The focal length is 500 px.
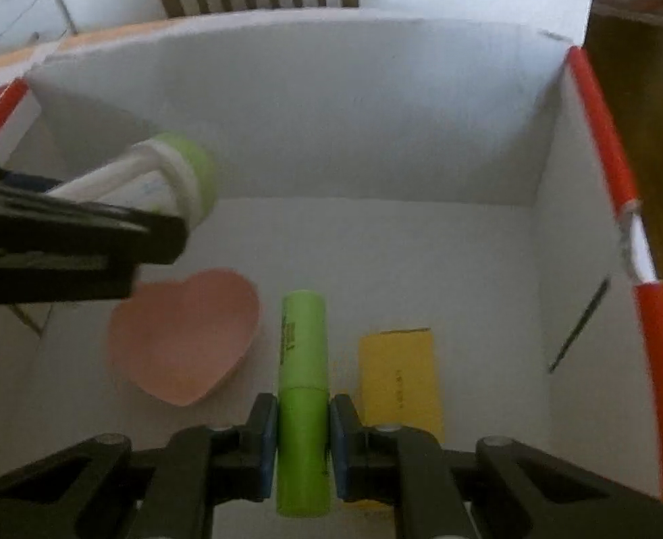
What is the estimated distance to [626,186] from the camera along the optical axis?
5.24 inches

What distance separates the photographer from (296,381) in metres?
0.135

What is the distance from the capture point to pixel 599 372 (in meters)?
0.146

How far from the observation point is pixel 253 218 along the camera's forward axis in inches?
10.81

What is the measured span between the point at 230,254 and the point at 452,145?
12.8 centimetres

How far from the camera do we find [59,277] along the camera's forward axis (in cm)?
10.0

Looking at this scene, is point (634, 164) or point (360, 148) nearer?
point (360, 148)

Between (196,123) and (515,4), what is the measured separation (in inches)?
39.52

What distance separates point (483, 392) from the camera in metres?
0.209

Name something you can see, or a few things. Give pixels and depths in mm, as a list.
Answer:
- pink heart-shaped dish [188, 334]: 215 mm
- yellow flat block [400, 368]: 186 mm
- green highlighter [304, 402]: 130 mm

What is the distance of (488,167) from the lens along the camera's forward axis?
9.56 inches

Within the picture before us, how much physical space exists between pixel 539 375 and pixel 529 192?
0.320 feet

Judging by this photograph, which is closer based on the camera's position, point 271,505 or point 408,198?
point 271,505

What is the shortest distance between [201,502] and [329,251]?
0.646ft

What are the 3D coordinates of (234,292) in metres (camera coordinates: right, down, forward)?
(-0.044, 0.010, 0.225)

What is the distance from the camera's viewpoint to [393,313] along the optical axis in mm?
235

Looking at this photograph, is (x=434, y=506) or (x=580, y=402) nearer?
(x=434, y=506)

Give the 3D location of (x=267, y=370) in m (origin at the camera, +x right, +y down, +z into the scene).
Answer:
(-0.029, 0.046, 0.224)
